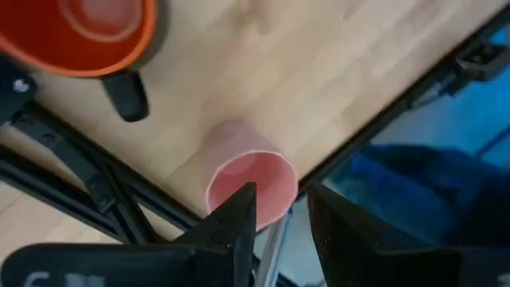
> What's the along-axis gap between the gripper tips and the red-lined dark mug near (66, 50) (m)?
0.079 m forward.
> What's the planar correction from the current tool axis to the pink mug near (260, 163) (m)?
Go 0.006 m to the left and 0.073 m down.
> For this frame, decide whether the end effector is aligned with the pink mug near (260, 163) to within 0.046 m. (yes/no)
no
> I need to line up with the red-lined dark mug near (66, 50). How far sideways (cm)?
13.4 cm to the left, approximately.
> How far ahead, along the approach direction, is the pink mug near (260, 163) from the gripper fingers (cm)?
Around 19.4 cm to go.
